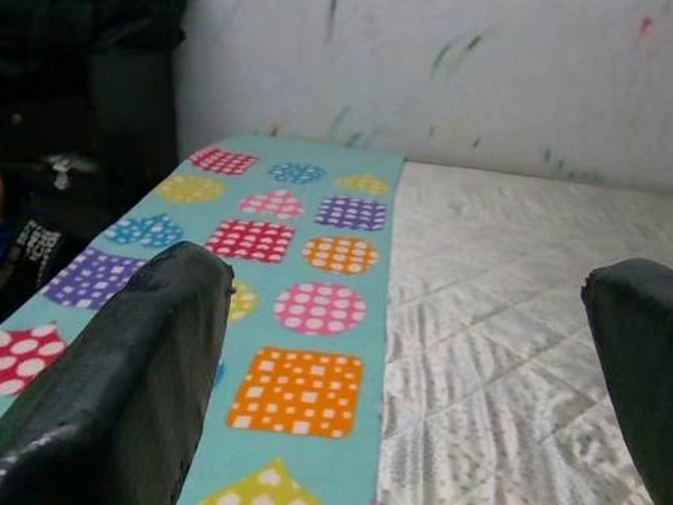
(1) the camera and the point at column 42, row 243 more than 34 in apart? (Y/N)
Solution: Y
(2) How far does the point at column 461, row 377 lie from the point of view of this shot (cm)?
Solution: 64.0 cm
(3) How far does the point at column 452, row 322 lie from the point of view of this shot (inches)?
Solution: 29.3 in
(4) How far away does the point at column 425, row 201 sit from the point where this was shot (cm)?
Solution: 113.4 cm
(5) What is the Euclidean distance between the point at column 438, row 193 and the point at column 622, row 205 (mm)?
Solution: 428 mm
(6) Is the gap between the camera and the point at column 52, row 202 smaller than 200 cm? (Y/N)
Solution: Y
